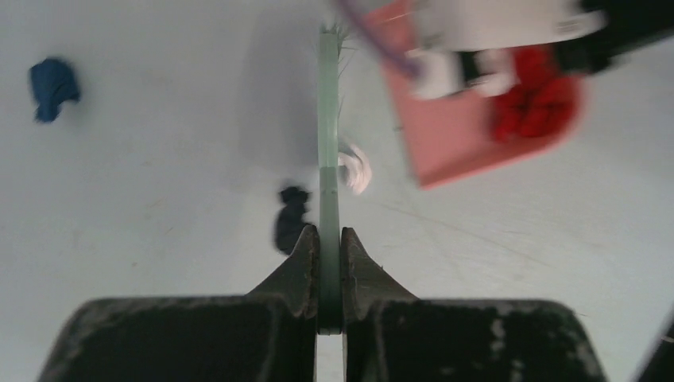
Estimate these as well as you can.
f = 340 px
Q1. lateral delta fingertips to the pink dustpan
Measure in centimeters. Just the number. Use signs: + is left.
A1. -9.5

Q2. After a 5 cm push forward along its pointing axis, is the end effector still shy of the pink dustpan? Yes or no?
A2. Yes

